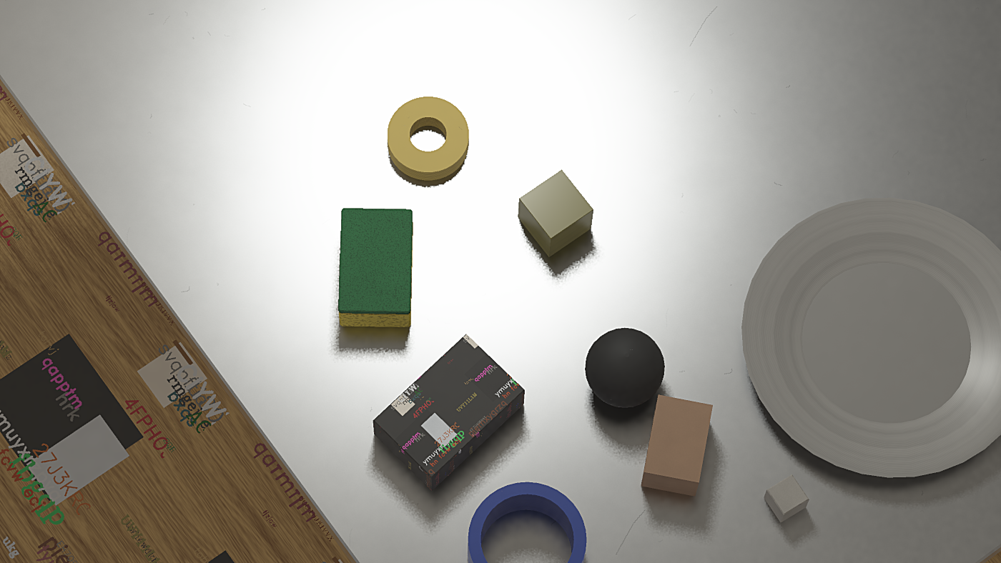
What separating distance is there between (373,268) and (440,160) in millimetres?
122

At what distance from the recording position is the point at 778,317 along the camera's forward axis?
101.34 inches

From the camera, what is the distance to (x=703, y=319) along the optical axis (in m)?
2.58

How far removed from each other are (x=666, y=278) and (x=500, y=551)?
28.1cm

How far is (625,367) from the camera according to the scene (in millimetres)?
2500

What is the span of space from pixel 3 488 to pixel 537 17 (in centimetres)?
90.7

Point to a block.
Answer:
(676,445)

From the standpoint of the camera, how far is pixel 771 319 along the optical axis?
8.434ft

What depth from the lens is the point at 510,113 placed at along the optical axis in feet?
8.68

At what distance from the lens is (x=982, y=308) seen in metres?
2.58

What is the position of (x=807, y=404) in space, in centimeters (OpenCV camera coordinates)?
(25.8, 10.4, 254.9)

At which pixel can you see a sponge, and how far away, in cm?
[375,267], 255.2 cm

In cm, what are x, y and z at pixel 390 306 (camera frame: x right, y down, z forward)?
(-9.3, 2.1, 254.1)

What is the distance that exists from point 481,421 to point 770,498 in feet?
0.81

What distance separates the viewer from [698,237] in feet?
8.56

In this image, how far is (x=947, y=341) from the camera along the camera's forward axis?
2577 millimetres
